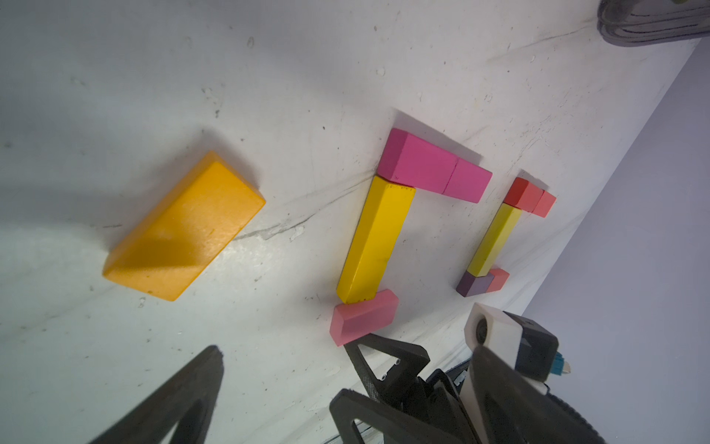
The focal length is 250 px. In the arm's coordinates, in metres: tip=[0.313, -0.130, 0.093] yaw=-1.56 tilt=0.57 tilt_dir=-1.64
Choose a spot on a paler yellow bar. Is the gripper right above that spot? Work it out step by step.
Paler yellow bar: pixel (495, 240)
Going straight down, the gripper lands at: (283, 254)
Offset right in the image: about 0.242 m
Offset up in the image: about -0.075 m (measured parallel to the ground, though from here the point appears above the landing spot)
Image right, in the arm's axes = (cos(yaw), sin(yaw)) = (cos(-1.56), sin(-1.56)) = (0.011, -1.000)
Image up, in the arm's axes = (-sin(yaw), cos(yaw)) = (1.000, 0.011)
Move = offset right * image right + offset up * image up = 0.242 * (0.011, -1.000) + (-0.075) * (1.000, 0.011) = (-0.072, -0.243) m
Target = tip + move = (0.313, -0.130) + (-0.072, -0.243) = (0.241, -0.373) m
Distance to move = sqrt((-0.072)^2 + (-0.243)^2) = 0.253 m
Lined up (within 0.02 m)? 0.253 >= 0.02, so no
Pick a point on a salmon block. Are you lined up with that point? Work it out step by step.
Salmon block: pixel (499, 278)
Going straight down, the gripper lands at: (283, 254)
Offset right in the image: about 0.293 m
Offset up in the image: about -0.154 m
Image right, in the arm's axes = (cos(yaw), sin(yaw)) = (cos(-1.56), sin(-1.56)) = (0.011, -1.000)
Image up, in the arm's axes = (-sin(yaw), cos(yaw)) = (1.000, 0.011)
Move = offset right * image right + offset up * image up = 0.293 * (0.011, -1.000) + (-0.154) * (1.000, 0.011) = (-0.151, -0.295) m
Target = tip + move = (0.313, -0.130) + (-0.151, -0.295) = (0.162, -0.425) m
Distance to move = sqrt((-0.151)^2 + (-0.295)^2) = 0.331 m
Lined up (within 0.02 m)? 0.331 >= 0.02, so no
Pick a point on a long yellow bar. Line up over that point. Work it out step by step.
Long yellow bar: pixel (375, 240)
Going straight down, the gripper lands at: (283, 254)
Offset right in the image: about 0.060 m
Offset up in the image: about -0.007 m (measured parallel to the ground, though from here the point appears above the landing spot)
Image right, in the arm's axes = (cos(yaw), sin(yaw)) = (cos(-1.56), sin(-1.56)) = (0.011, -1.000)
Image up, in the arm's axes = (-sin(yaw), cos(yaw)) = (1.000, 0.011)
Move = offset right * image right + offset up * image up = 0.060 * (0.011, -1.000) + (-0.007) * (1.000, 0.011) = (-0.006, -0.060) m
Target = tip + move = (0.313, -0.130) + (-0.006, -0.060) = (0.307, -0.190) m
Distance to move = sqrt((-0.006)^2 + (-0.060)^2) = 0.060 m
Lined up to begin with (within 0.02 m)? 0.060 >= 0.02, so no
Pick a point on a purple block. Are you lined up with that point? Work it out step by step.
Purple block: pixel (474, 286)
Going straight down, the gripper lands at: (283, 254)
Offset right in the image: about 0.230 m
Offset up in the image: about -0.136 m
Image right, in the arm's axes = (cos(yaw), sin(yaw)) = (cos(-1.56), sin(-1.56)) = (0.011, -1.000)
Image up, in the arm's axes = (-sin(yaw), cos(yaw)) = (1.000, 0.011)
Move = offset right * image right + offset up * image up = 0.230 * (0.011, -1.000) + (-0.136) * (1.000, 0.011) = (-0.133, -0.231) m
Target = tip + move = (0.313, -0.130) + (-0.133, -0.231) = (0.180, -0.361) m
Distance to move = sqrt((-0.133)^2 + (-0.231)^2) = 0.267 m
Lined up (within 0.02 m)? 0.267 >= 0.02, so no
